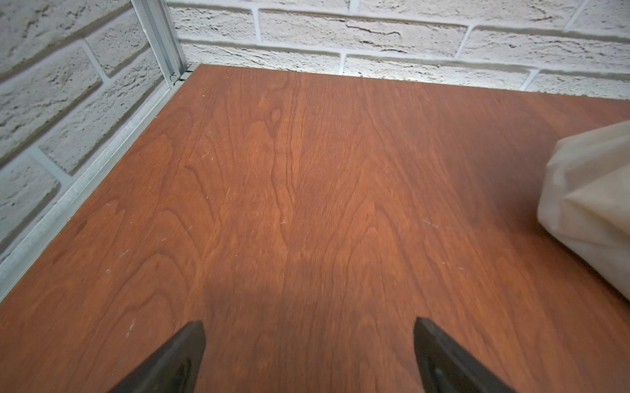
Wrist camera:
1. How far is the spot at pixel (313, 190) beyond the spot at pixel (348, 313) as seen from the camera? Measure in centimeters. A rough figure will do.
6
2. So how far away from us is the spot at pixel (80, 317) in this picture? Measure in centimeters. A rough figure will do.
15
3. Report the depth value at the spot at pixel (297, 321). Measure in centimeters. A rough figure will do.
15
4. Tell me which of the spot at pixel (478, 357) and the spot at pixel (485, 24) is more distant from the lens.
spot at pixel (485, 24)
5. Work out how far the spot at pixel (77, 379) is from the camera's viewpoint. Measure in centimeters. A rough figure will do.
13
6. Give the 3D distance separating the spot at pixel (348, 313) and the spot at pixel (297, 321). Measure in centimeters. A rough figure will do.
4
